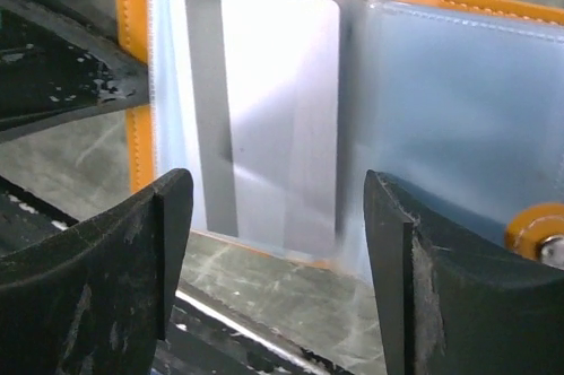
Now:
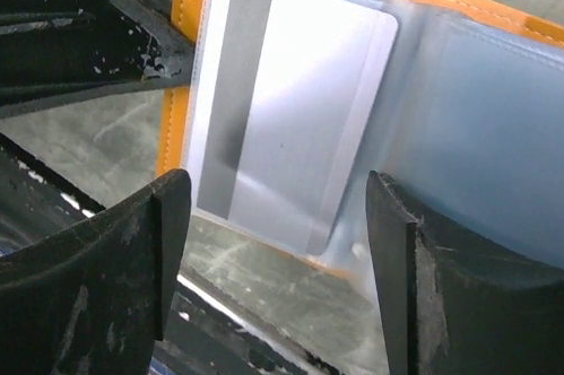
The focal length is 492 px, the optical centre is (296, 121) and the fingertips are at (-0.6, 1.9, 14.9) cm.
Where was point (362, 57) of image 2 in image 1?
[318, 52]
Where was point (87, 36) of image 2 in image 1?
[39, 68]
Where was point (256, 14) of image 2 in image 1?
[201, 26]
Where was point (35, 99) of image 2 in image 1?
out of view
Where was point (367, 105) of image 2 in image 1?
[333, 96]
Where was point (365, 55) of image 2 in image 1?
[320, 51]
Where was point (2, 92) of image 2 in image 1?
out of view
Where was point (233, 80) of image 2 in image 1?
[205, 91]
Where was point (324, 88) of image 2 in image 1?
[290, 85]
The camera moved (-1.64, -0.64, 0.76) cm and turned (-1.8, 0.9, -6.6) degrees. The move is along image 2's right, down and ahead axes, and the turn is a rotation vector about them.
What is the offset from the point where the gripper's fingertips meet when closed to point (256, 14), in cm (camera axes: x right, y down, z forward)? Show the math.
Match in image 1: (201, 26)
Lens distortion: small
With the camera's turn undone = (201, 26) rotated by (1.8, -0.9, 6.6) degrees = (205, -1)
Disparity in x = 205 − 256 = -51 px
Pixels from centre = 205 − 296 = -91 px
Depth = (focal length × move right − pixels from centre × move ahead) ÷ disparity = (492 × (-1.64) − (-91) × 0.76) ÷ (-51) = (-806.88 − (-69.16)) ÷ (-51) = -737.72 ÷ (-51) = 14.5 cm
Right of the camera = (x − centre x) × depth ÷ focal length = (256 − 296) × 14.5 ÷ 492 = -1.2 cm
Down from the camera = (y − centre y) × depth ÷ focal length = (14 − 121) × 14.5 ÷ 492 = -3.2 cm
From the fingertips = (right, down, depth) − fingertips = (-1.2, -3.2, 14.5) − (-0.6, 1.9, 14.9) = (-0.6, -5.1, -0.4) cm
Would the fingertips close on that exact spot? no
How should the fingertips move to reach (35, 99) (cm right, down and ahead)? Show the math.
Match in image 1: out of view, so can't triangulate
Depth ≈ 13.9 cm
Right of the camera = (x − centre x) × depth ÷ focal length = (35 − 296) × 13.9 ÷ 492 = -7.4 cm
Down from the camera = (y − centre y) × depth ÷ focal length = (99 − 121) × 13.9 ÷ 492 = -0.6 cm
From the fingertips = (right, down, depth) − fingertips = (-7.4, -0.6, 13.9) − (-0.6, 1.9, 14.9) = (-6.8, -2.5, -1.0) cm
Would the fingertips close on that exact spot? no
